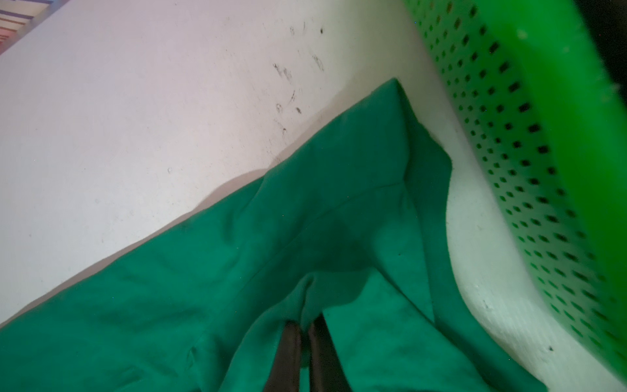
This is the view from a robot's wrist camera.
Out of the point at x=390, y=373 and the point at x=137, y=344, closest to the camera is the point at x=390, y=373.
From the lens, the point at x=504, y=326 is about 0.133 meters away.
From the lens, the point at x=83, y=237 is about 0.197 meters away.
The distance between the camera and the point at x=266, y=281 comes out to 0.154 meters.
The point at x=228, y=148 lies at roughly 0.170 meters from the camera.
